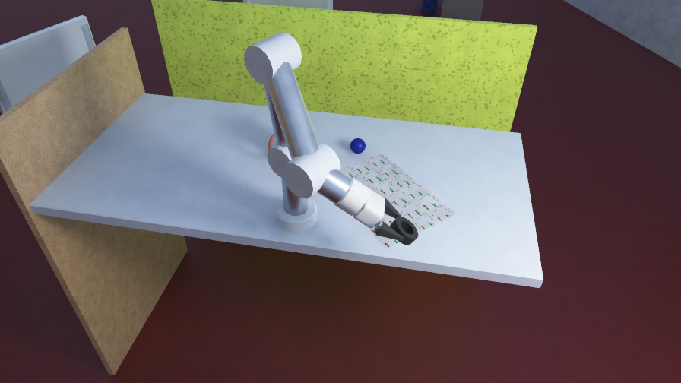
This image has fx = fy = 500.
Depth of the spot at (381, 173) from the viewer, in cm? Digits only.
132
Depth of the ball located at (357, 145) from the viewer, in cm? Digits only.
136
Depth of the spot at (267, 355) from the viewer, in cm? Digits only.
175
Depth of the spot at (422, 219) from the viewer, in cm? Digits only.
118
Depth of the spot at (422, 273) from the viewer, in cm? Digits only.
204
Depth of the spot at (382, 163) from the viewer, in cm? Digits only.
136
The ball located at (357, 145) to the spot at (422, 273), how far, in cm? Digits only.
87
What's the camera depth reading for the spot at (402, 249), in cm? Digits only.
111
